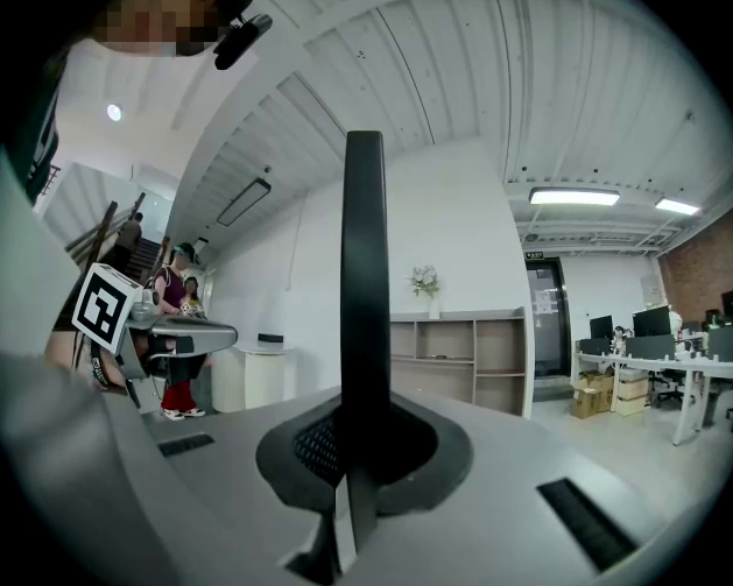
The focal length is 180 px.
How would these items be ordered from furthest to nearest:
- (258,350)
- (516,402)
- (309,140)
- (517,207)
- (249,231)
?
(249,231) > (517,207) > (309,140) > (258,350) > (516,402)

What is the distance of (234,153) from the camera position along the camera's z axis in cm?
146.5

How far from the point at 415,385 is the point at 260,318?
200.1cm

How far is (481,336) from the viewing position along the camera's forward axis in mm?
946

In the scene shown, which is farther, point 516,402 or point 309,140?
point 309,140

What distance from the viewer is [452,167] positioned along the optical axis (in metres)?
1.283

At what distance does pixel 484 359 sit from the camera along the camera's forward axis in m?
0.909

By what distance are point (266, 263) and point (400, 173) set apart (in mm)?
2071

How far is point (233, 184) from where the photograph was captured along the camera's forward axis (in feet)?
6.298

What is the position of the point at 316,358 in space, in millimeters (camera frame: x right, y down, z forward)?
(-459, 599, 1528)

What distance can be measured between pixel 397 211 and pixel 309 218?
1179 mm

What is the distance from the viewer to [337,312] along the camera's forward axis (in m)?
1.518

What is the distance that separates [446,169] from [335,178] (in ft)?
4.543

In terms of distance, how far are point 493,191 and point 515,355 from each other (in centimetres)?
119.6

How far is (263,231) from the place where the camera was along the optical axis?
8.481 ft

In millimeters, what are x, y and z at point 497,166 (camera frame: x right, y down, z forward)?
(1581, -1541, 1558)

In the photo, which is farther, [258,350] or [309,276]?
[309,276]

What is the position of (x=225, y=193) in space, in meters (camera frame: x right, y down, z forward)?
(-2.155, -1.511, 2.052)

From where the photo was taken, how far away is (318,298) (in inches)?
65.38

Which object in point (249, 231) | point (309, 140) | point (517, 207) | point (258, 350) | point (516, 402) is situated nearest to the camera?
point (516, 402)

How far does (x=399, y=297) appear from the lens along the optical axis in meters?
1.269

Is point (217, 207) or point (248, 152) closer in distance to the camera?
point (248, 152)

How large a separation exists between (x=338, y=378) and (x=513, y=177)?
3.114 m
